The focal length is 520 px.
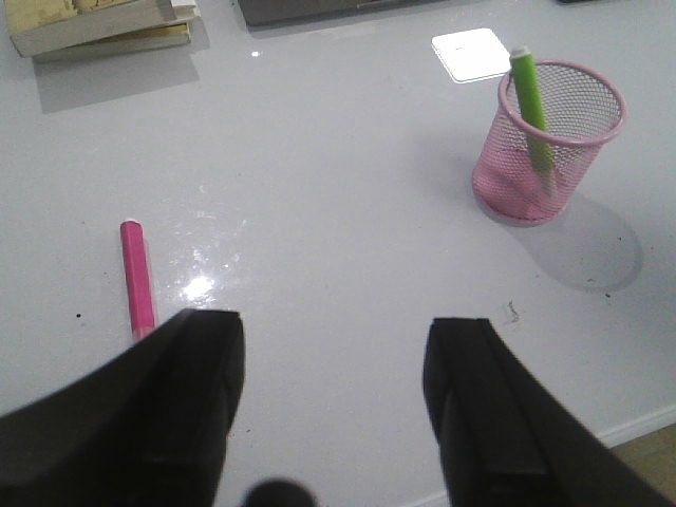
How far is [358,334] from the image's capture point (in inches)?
14.54

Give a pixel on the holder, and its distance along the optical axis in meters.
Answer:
(548, 142), 0.348 meters

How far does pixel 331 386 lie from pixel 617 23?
0.52 metres

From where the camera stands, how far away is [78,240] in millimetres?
408

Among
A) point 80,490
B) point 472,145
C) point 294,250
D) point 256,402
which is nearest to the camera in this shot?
point 80,490

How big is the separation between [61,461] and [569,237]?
0.42 meters

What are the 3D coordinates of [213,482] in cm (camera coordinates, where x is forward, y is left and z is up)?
(9.0, 2.2, -4.3)

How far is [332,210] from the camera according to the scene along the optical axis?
43.1 cm

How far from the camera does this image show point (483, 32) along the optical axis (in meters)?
0.57

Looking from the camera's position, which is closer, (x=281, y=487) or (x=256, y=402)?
(x=281, y=487)

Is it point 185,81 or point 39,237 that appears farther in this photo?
point 185,81

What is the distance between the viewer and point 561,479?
0.07m

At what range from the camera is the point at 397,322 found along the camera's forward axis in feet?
1.23

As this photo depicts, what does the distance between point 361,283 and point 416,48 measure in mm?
294

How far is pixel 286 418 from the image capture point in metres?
0.34

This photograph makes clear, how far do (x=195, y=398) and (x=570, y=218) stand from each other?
1.335 feet

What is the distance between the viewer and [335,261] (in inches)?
15.85

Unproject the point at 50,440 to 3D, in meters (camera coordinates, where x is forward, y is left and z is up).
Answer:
(0.068, 0.038, -0.028)

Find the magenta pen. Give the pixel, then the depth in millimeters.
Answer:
[135, 277], 378 millimeters
